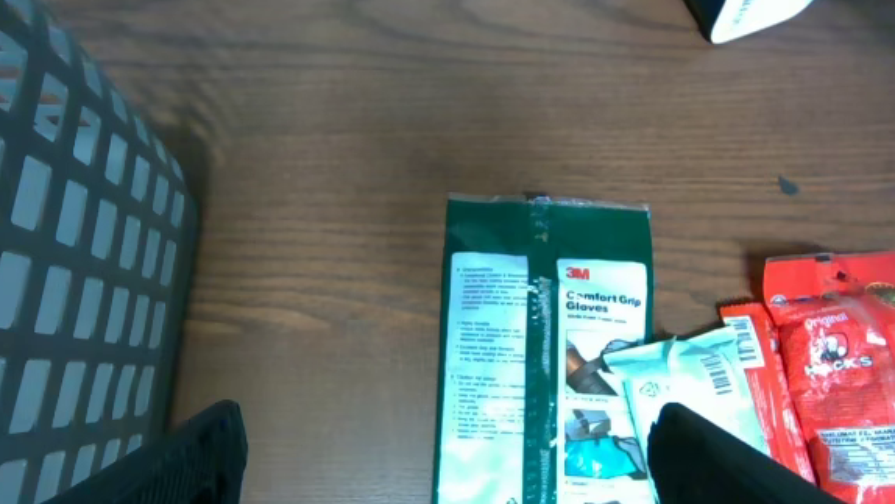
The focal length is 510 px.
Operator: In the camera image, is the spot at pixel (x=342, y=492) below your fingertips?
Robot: Yes.
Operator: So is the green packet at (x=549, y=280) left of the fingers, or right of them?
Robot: Right, I think.
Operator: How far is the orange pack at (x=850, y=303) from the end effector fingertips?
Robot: 32.6 cm in a straight line.
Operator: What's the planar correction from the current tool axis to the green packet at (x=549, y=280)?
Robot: You'd move 6.9 cm to the right and 9.0 cm down.
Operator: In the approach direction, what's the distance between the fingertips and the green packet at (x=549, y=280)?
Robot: 21.9 cm more.
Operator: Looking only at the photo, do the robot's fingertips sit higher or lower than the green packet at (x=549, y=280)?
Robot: The robot's fingertips are lower in the photo.
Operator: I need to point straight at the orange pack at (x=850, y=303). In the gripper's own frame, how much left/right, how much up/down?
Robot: To line the gripper up with the orange pack at (x=850, y=303) in its own frame, it should move 24.8 cm to the right and 9.1 cm down.
